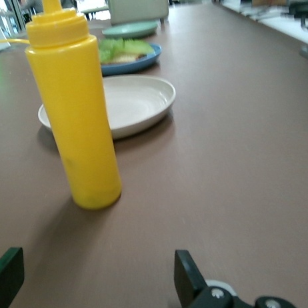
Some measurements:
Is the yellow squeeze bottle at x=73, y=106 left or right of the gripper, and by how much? Left by 0.019m
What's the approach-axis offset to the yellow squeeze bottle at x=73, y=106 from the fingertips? 0.019m
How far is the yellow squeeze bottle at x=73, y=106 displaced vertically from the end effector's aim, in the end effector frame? Up by 0.095m
